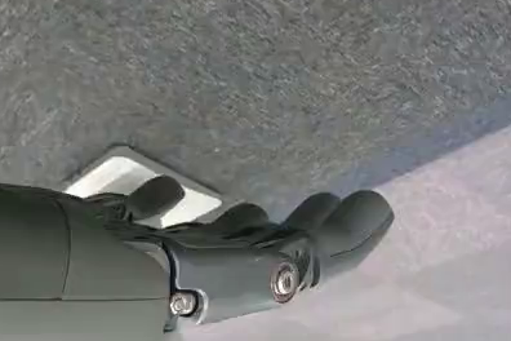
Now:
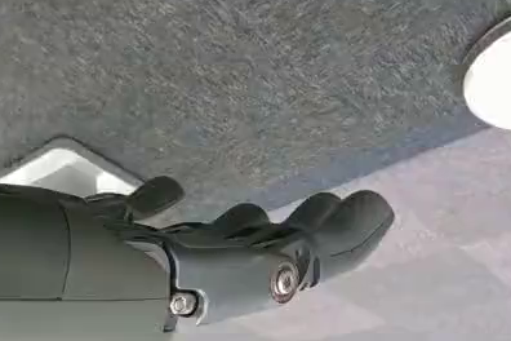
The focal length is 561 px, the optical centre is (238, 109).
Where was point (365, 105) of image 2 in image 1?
[423, 88]
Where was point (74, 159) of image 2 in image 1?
[131, 167]
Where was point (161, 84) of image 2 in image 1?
[211, 84]
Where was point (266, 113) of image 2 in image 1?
[320, 104]
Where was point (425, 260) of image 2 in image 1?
[501, 248]
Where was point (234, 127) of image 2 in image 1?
[288, 122]
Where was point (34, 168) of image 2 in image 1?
[93, 178]
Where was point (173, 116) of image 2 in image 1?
[226, 116]
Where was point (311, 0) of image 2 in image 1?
out of view
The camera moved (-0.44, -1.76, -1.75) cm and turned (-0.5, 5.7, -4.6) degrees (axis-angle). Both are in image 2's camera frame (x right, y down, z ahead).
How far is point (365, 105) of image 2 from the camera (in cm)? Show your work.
Match in image 1: (423, 88)
Lens distortion: small
Corrected for the turn = (423, 88) rotated by (0.5, -5.7, 4.6) degrees = (364, 96)
Disparity in y = 96 - 105 = -9 px, too small to triangulate
Estimated depth: about 104.6 cm
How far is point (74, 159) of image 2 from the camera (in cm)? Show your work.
Match in image 1: (131, 167)
Lens distortion: small
Corrected for the turn = (131, 167) rotated by (0.5, -5.7, 4.6) degrees = (68, 152)
Disparity in y = 152 - 159 = -7 px, too small to triangulate
Estimated depth: about 118.8 cm
